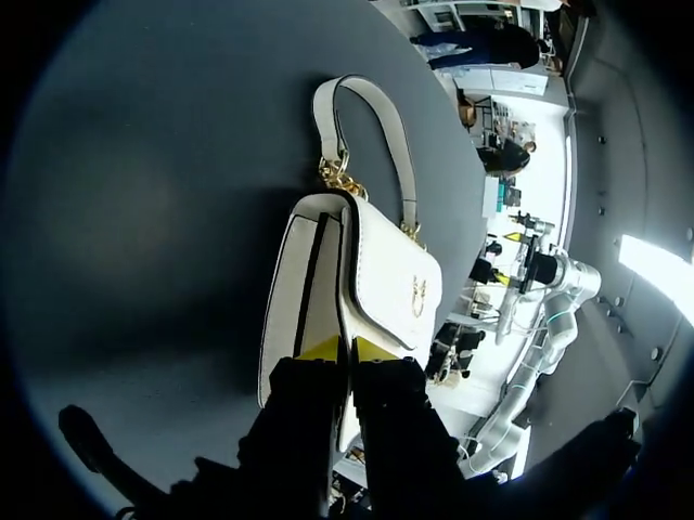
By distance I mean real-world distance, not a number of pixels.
- Determine the distance from the spot at (275, 281) to the spot at (200, 261). A rough figure will do.
- around 48mm
- Give me the range from the camera to the spot at (174, 164). A rough figure will do.
- around 74mm
- Can you tell how far the spot at (200, 261) is from the camera? A rough figure will do.
- around 96mm
- I'm trying to figure out how much farther back the spot at (275, 281) is than the spot at (201, 137). Any idea? A rough figure will do.
- around 51mm
- Is the spot at (332, 348) more distant from the camera than 200mm? True or false?
- false
- Could you tell me how far apart the spot at (387, 205) and the spot at (201, 137) really are? A rough figure will do.
- around 190mm
